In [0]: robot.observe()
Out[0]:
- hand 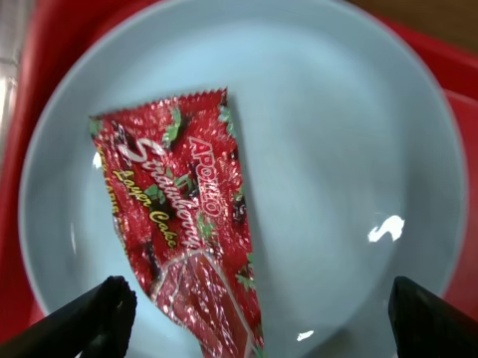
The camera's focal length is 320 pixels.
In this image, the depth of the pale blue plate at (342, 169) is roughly 15.3 centimetres.
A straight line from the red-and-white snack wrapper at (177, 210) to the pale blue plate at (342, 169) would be 7.9 centimetres long.
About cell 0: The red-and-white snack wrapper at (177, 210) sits 13.3 centimetres from the camera.
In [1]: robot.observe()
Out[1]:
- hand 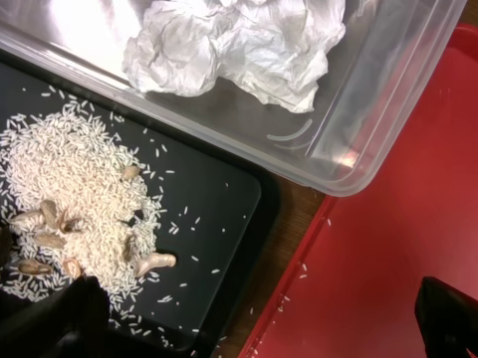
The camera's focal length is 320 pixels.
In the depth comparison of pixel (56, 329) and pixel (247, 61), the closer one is pixel (56, 329).
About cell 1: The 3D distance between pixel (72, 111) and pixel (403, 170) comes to 26.9 centimetres.
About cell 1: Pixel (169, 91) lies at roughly 21.0 centimetres from the camera.
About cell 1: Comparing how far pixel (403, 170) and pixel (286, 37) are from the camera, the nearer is pixel (286, 37).
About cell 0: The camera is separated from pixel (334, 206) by 15.5 centimetres.
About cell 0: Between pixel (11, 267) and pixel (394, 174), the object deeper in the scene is pixel (394, 174).
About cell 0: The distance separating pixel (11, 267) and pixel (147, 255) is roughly 5.3 centimetres.
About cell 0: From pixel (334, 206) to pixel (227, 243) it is 5.7 centimetres.
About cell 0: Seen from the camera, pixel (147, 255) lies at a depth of 13.4 centimetres.
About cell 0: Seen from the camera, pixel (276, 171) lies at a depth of 14.9 centimetres.
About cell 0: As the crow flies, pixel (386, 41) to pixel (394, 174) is 6.3 centimetres.
